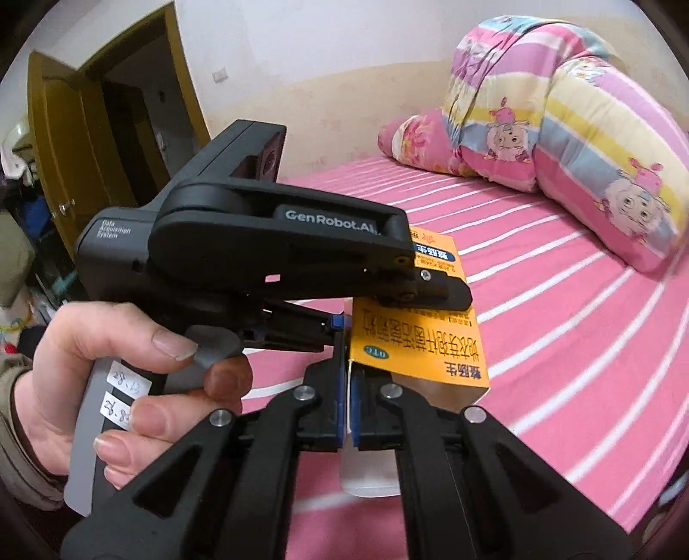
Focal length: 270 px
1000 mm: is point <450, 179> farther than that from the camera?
No

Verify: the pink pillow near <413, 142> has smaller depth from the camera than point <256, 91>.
Yes

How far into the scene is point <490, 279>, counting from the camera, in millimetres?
Somewhere near 303 mm.

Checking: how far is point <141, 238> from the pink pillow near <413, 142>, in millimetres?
About 890 mm apart.

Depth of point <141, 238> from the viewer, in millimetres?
65 mm or so.

